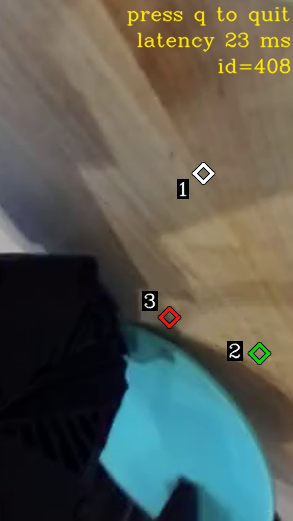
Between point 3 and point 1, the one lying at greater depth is point 3.
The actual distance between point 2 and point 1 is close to 8.5 cm.
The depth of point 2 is 16.8 cm.
